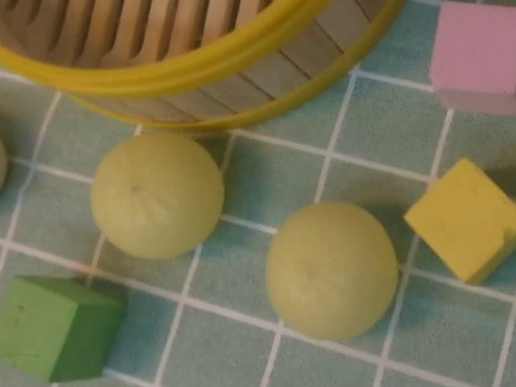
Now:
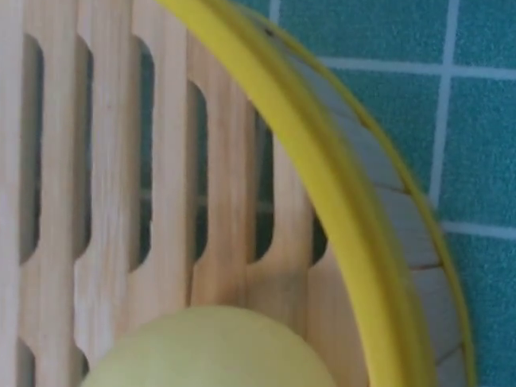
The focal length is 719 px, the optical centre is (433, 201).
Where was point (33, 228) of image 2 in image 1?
out of view
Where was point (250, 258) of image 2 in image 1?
out of view
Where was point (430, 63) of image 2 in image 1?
out of view
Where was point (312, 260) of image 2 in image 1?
out of view
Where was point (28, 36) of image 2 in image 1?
out of view
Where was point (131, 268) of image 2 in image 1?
out of view
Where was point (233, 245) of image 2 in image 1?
out of view
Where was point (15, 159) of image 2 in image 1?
out of view
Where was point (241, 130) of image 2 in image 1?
out of view
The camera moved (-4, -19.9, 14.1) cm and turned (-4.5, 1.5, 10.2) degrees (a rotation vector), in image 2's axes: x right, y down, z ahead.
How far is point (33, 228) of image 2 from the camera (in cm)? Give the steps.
Match in image 1: out of view, so can't triangulate
Estimated depth ≈ 17.6 cm
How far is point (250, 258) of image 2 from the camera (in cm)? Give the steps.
Match in image 1: out of view, so can't triangulate
Estimated depth ≈ 16.3 cm
